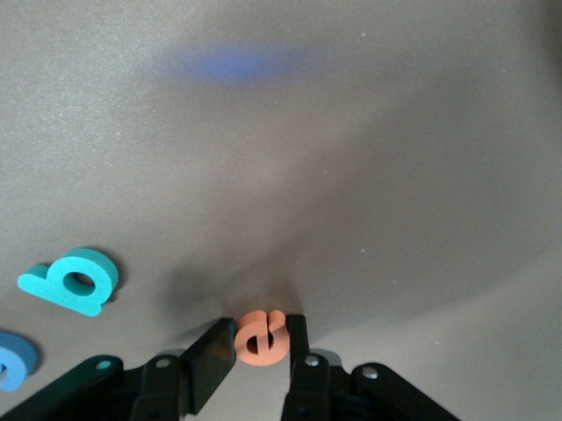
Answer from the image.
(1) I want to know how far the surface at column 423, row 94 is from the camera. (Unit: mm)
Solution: 125 millimeters from the camera.
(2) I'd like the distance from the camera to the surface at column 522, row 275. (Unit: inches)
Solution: About 6.3 inches.
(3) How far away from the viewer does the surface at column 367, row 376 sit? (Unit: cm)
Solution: The depth is 10.7 centimeters.
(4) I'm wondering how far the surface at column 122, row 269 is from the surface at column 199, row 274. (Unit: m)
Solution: About 0.031 meters.
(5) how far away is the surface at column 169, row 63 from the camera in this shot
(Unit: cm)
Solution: About 11.3 centimeters.
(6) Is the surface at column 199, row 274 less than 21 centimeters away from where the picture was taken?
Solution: yes
